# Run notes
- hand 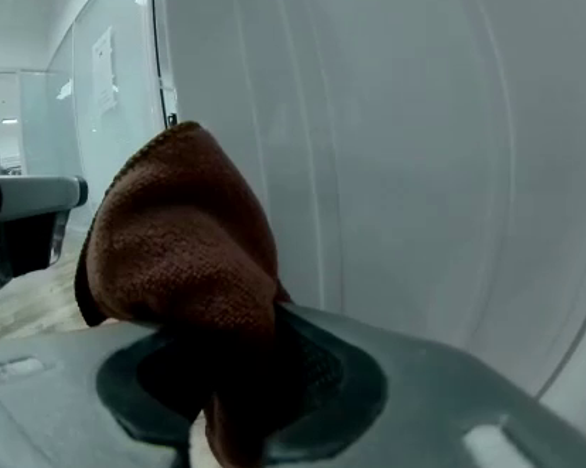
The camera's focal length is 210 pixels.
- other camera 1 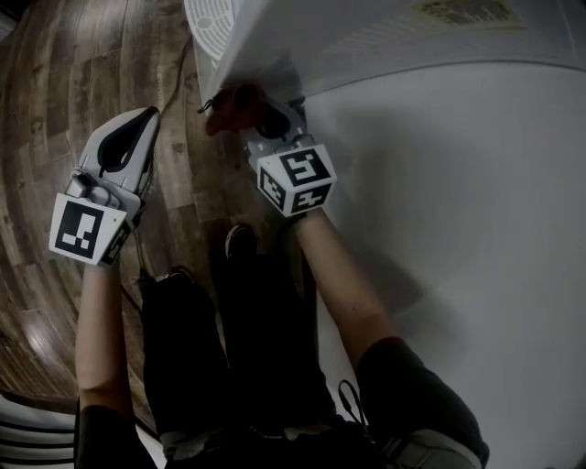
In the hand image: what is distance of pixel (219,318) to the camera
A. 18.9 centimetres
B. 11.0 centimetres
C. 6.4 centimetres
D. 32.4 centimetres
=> C. 6.4 centimetres
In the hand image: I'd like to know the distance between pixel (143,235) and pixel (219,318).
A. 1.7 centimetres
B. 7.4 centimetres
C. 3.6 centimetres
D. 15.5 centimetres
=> C. 3.6 centimetres
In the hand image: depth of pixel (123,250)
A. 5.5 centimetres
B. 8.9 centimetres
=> A. 5.5 centimetres
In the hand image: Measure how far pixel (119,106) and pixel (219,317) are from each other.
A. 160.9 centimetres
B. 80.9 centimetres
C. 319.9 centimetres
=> A. 160.9 centimetres
